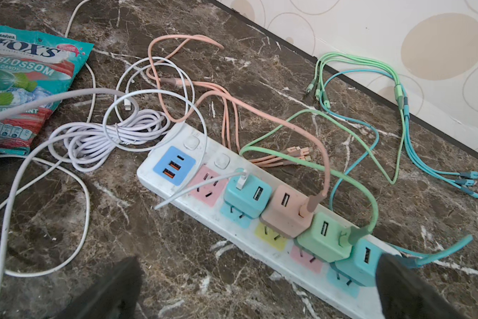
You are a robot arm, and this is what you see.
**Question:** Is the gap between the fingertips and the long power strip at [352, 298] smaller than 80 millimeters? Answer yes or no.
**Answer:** No.

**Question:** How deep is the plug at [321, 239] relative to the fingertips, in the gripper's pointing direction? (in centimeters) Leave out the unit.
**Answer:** 8.7

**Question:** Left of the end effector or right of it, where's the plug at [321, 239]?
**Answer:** right

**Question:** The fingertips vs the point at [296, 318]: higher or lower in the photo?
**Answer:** Higher.

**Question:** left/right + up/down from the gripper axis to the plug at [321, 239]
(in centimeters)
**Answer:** right by 5.7 / down by 8.8

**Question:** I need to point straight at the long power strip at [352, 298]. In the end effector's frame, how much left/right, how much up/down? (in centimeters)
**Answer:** right by 9.4 / down by 15.6

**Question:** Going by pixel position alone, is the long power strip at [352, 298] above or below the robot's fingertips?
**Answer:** Below.

